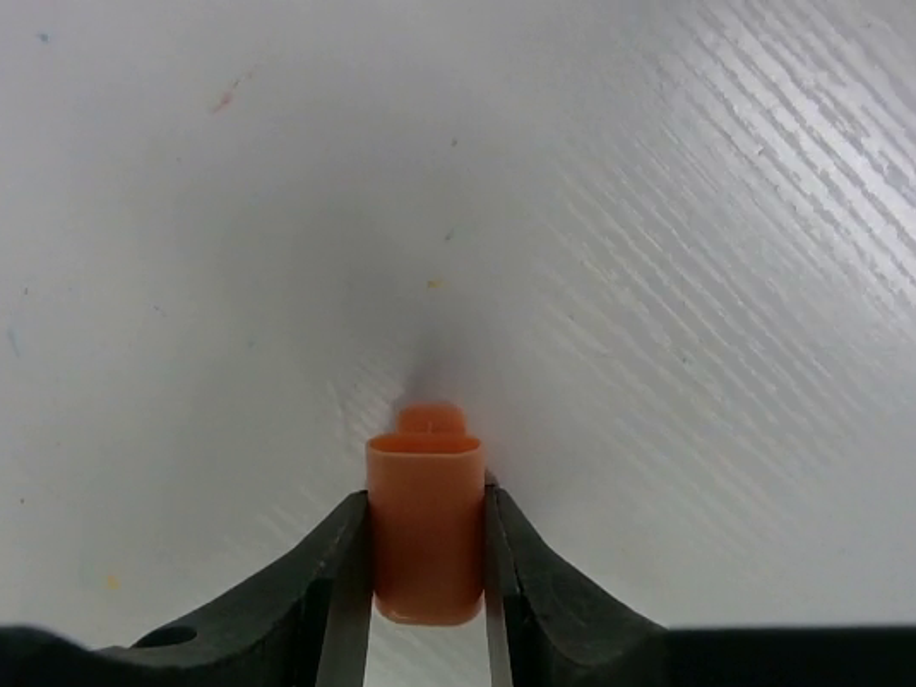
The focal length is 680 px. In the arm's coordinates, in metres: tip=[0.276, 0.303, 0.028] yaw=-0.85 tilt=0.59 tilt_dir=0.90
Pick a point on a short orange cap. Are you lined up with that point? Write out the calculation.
Short orange cap: pixel (425, 470)
Going straight down, the gripper lands at: (430, 503)
Gap right in the picture ≈ 0.002 m
Gap up in the picture ≈ 0.014 m
Picture right, in the arm's axes = (cos(yaw), sin(yaw)) = (cos(-0.85), sin(-0.85)) = (0.660, -0.751)
Picture up, in the arm's axes = (-sin(yaw), cos(yaw)) = (0.751, 0.660)
Move = gap right × picture right + gap up × picture up = 0.002 × (0.660, -0.751) + 0.014 × (0.751, 0.660) = (0.012, 0.008) m
Target = tip + move = (0.276, 0.303) + (0.012, 0.008) = (0.288, 0.311) m
Distance to move = √(0.012² + 0.008²) = 0.014 m
Lined up (within 0.02 m)? 0.014 < 0.02, so yes
